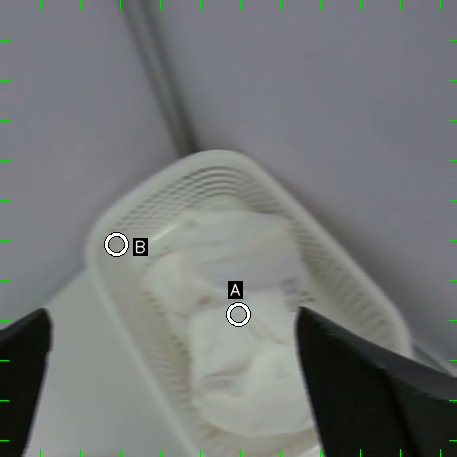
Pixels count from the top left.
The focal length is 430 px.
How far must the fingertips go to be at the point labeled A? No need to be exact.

The distance from the fingertips to the point labeled A is 12 in.

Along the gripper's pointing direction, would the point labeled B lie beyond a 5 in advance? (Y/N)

Y

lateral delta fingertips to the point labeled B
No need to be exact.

In the left-right direction, the point labeled B is displaced from the claw by 3 in to the left.

